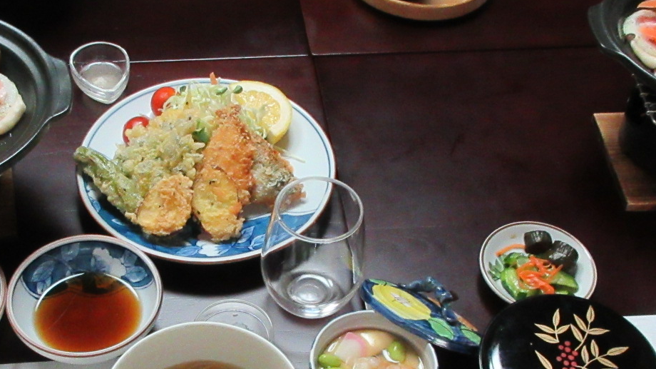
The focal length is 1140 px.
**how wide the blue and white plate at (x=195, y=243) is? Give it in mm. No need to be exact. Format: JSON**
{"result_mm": 195}

